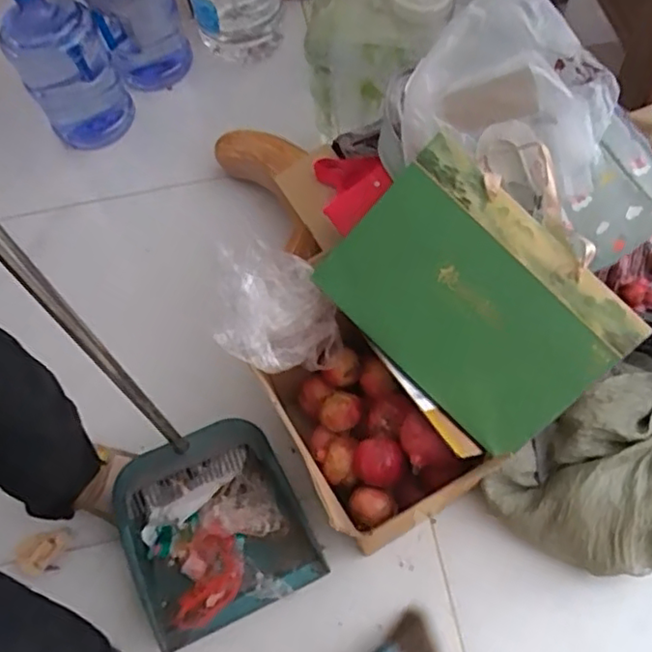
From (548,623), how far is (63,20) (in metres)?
1.448

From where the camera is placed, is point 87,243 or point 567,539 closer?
point 567,539

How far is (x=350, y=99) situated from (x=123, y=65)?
23.81 inches

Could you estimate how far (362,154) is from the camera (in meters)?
1.045

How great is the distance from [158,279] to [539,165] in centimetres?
85.9

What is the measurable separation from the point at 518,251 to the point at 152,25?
1100 millimetres

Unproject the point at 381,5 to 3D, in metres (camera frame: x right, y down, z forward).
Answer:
(0.101, -0.587, 1.128)

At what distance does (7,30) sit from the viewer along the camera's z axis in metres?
1.225

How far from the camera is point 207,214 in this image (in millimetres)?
1406

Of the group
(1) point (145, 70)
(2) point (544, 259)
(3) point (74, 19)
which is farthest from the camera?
(1) point (145, 70)

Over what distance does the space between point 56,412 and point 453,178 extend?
0.572 metres

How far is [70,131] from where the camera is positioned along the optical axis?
1448 mm

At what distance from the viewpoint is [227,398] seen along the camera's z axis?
123.5cm

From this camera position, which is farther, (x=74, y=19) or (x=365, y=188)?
(x=74, y=19)

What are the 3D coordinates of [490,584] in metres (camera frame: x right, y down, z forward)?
(0.261, 0.410, 0.982)

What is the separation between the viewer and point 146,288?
1.384m

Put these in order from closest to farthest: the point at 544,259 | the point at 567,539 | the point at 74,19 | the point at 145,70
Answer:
the point at 544,259 → the point at 567,539 → the point at 74,19 → the point at 145,70

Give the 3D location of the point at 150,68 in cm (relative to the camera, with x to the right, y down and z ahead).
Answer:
(-42.1, -62.1, 152.0)

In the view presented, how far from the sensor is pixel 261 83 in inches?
62.67

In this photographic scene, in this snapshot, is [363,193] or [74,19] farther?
[74,19]

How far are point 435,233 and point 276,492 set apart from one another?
479 mm

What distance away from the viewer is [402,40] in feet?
3.634

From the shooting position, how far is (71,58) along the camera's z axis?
1.381m
